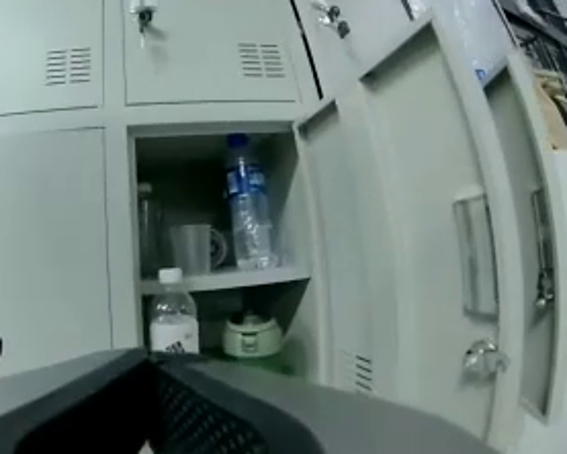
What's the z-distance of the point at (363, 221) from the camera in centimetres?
I'd say 36.0cm.
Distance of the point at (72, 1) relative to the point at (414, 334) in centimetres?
62.4cm
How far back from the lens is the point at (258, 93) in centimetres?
Depth: 43.3cm.
